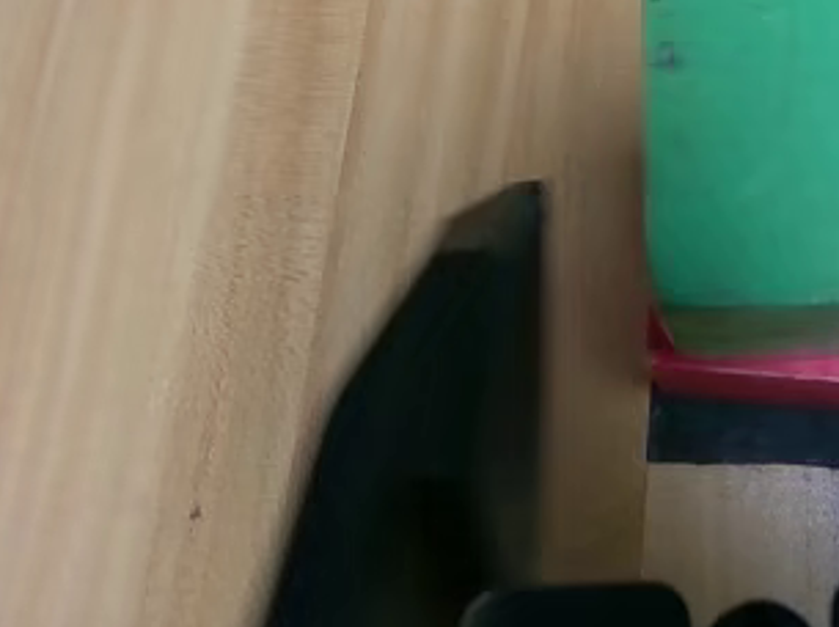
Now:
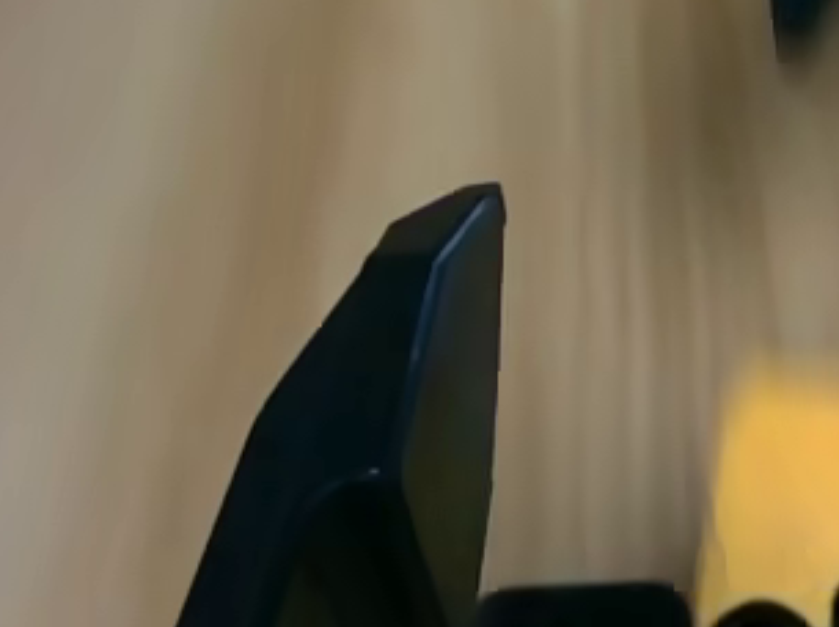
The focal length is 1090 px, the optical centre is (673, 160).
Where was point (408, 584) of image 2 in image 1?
on the gripper
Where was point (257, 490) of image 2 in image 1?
on the gripper
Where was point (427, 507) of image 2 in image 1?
on the gripper
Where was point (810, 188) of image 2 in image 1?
out of view
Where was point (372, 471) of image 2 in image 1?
on the gripper
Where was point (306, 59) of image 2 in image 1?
out of view
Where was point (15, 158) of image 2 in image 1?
out of view
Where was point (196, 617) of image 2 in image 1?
on the gripper
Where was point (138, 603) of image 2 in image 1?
out of view
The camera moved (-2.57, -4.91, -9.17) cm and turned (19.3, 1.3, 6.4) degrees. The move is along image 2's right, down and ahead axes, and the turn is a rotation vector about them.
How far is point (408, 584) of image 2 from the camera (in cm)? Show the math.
Same point in image 1: it moves with the camera, so can't triangulate
Estimated depth ≈ 8.2 cm
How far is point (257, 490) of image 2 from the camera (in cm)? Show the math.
Same point in image 1: it moves with the camera, so can't triangulate
Estimated depth ≈ 7.7 cm
